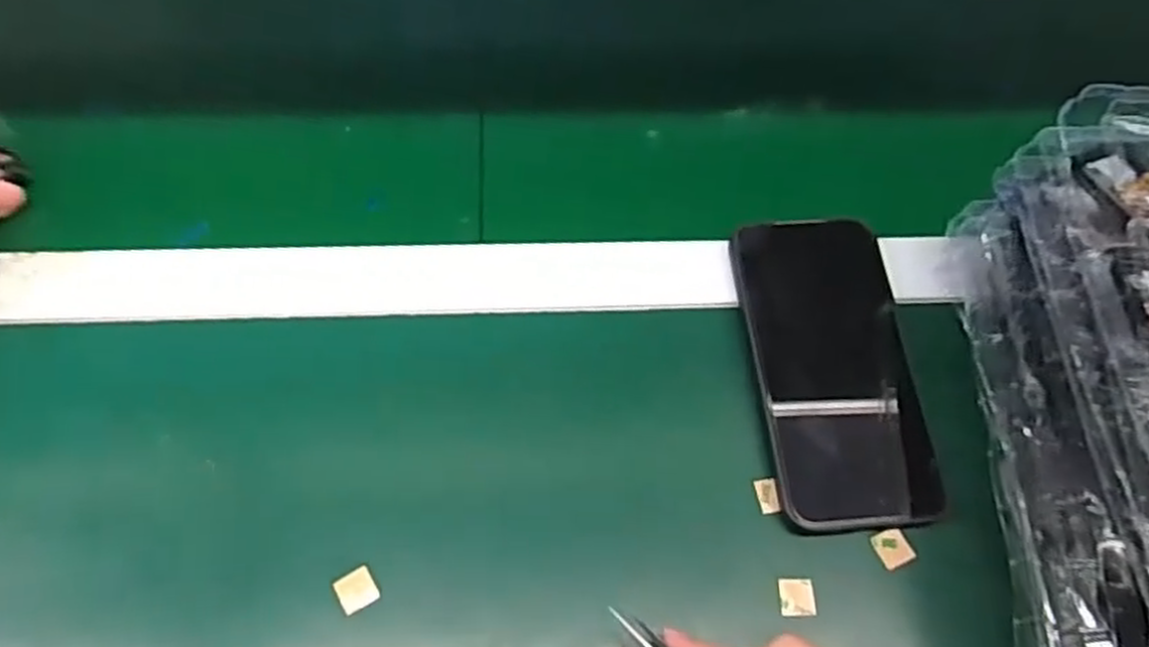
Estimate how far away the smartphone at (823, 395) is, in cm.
39.7
